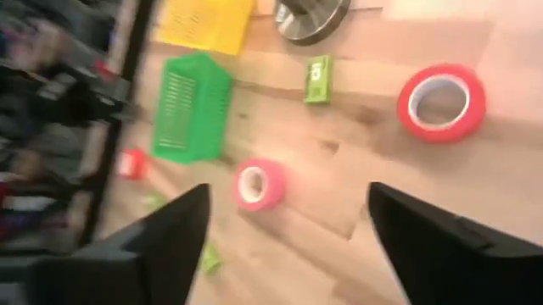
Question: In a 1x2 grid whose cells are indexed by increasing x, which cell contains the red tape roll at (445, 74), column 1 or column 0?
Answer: Column 1.

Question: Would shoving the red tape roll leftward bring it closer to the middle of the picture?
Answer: Yes.

